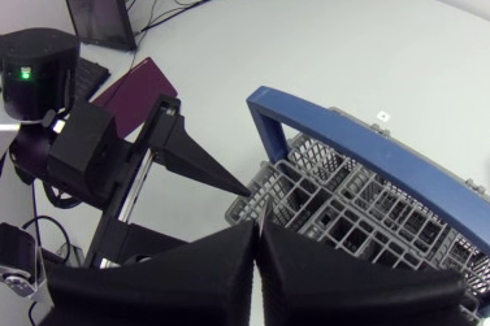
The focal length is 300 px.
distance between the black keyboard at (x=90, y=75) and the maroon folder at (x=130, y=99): 10.3 in
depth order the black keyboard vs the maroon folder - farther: the black keyboard
